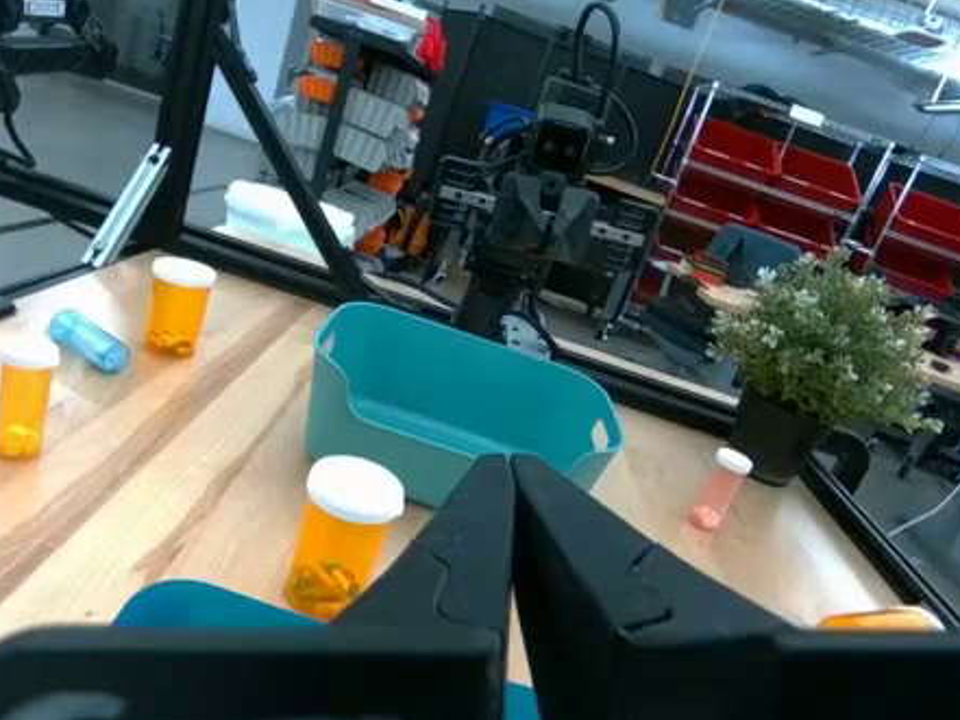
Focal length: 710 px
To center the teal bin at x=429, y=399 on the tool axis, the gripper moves 1.7 cm left and 16.6 cm down.
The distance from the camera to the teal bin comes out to 54.9 cm.
